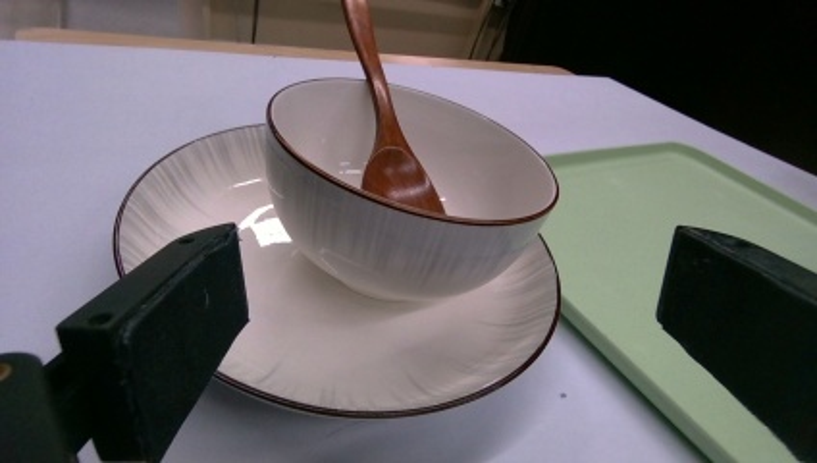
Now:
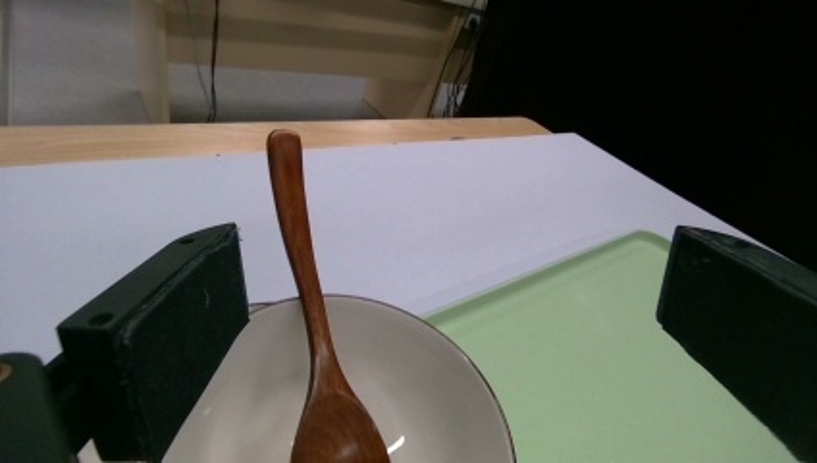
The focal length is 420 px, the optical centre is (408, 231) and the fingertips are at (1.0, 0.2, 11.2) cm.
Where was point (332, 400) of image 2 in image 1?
[394, 153]
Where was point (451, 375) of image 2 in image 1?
[504, 149]
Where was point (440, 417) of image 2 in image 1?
[490, 187]
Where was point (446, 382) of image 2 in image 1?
[497, 158]
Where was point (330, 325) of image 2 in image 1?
[393, 101]
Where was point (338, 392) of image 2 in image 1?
[399, 149]
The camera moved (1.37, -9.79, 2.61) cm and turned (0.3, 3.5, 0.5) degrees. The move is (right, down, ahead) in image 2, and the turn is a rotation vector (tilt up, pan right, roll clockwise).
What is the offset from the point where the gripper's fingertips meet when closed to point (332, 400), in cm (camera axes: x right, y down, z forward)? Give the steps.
In image 1: (394, 153)
Lens distortion: small
Corrected for the turn = (394, 153) rotated by (-0.3, -3.5, -0.5) degrees = (368, 155)
Disparity in y = 155 - 400 = -245 px
Pixels from centre = 155 - 231 = -76 px
Depth = (focal length * move down - pixels from centre * move ahead) / disparity = (420 * (-9.79) - (-76) * 2.61) / (-245) = (-4111.8 - (-198.36)) / (-245) = -3913.44 / (-245) = 16.0 cm
Right of the camera = (x - centre x) * depth / focal length = (332 - 408) * 16.0 / 420 = -2.9 cm
Down from the camera = (y - centre y) * depth / focal length = (400 - 231) * 16.0 / 420 = 6.4 cm
From the fingertips = (right, down, depth) - fingertips = (-2.9, 6.4, 16.0) - (1.0, 0.2, 11.2) = (-3.9, 6.2, 4.8) cm
Is that point where the fingertips would close? no
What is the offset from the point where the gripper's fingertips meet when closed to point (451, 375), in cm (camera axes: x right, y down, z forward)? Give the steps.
In image 1: (504, 149)
Lens distortion: small
Corrected for the turn = (504, 149) rotated by (-0.3, -3.5, -0.5) degrees = (477, 152)
Disparity in y = 152 - 375 = -223 px
Pixels from centre = 152 - 231 = -79 px
Depth = (focal length * move down - pixels from centre * move ahead) / disparity = (420 * (-9.79) - (-79) * 2.61) / (-223) = (-4111.8 - (-206.19)) / (-223) = -3905.61 / (-223) = 17.5 cm
Right of the camera = (x - centre x) * depth / focal length = (451 - 408) * 17.5 / 420 = 1.8 cm
Down from the camera = (y - centre y) * depth / focal length = (375 - 231) * 17.5 / 420 = 6.0 cm
From the fingertips = (right, down, depth) - fingertips = (1.8, 6.0, 17.5) - (1.0, 0.2, 11.2) = (0.8, 5.8, 6.3) cm
Is that point where the fingertips would close? no
